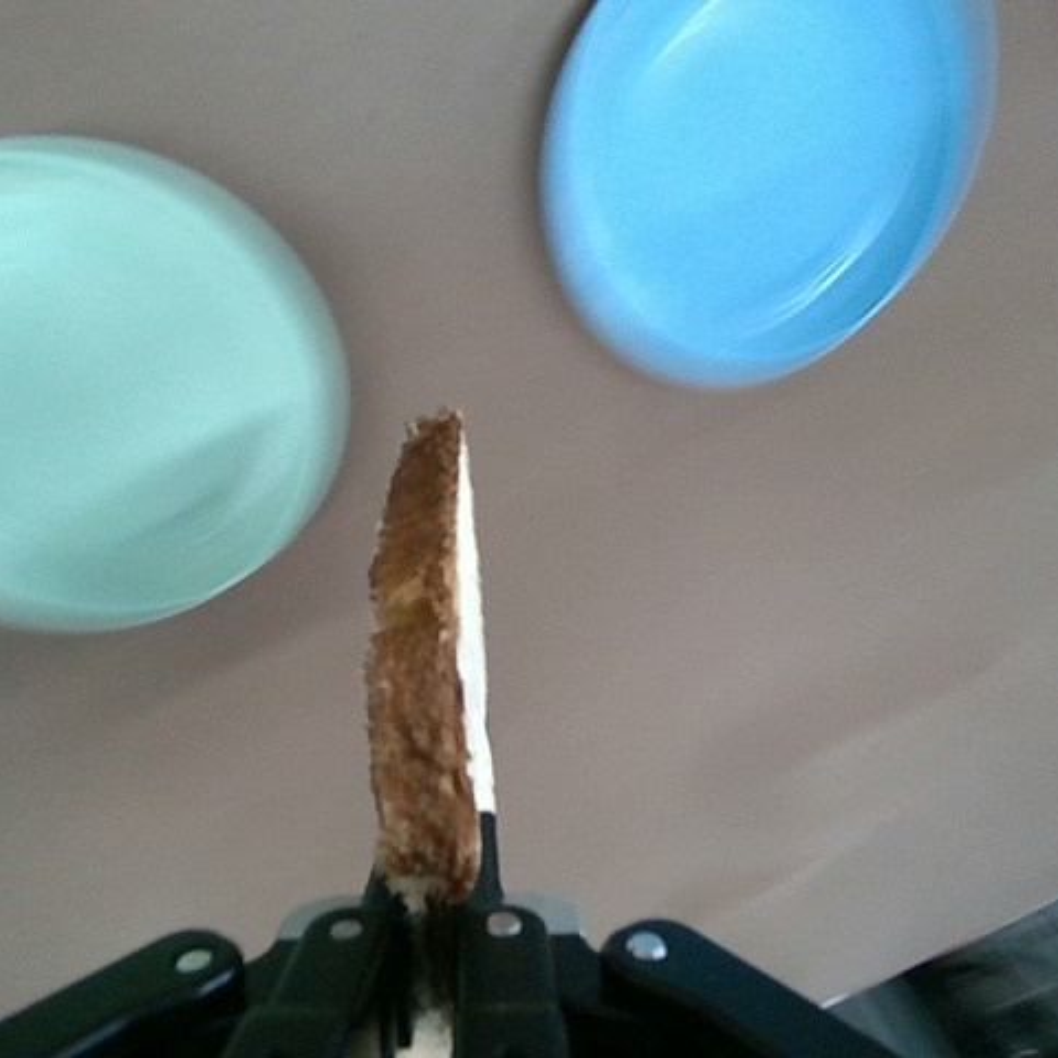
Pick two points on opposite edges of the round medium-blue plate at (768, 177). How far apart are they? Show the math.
True span ≈ 20.3 cm
Edge pixels: (541, 193), (964, 193)
Span in pixels = 964 - 541 = 423 px
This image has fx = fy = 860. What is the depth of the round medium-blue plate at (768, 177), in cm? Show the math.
Depth = focal length * true span / span in pixels = 860 * 20.3 / 423 = 41.3 cm
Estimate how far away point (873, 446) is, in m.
0.487
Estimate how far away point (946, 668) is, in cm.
59.1
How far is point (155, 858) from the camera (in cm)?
48.6
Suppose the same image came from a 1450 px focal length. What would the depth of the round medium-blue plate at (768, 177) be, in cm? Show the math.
Depth = focal length * true span / span in pixels = 1450 * 20.3 / 423 = 69.6 cm
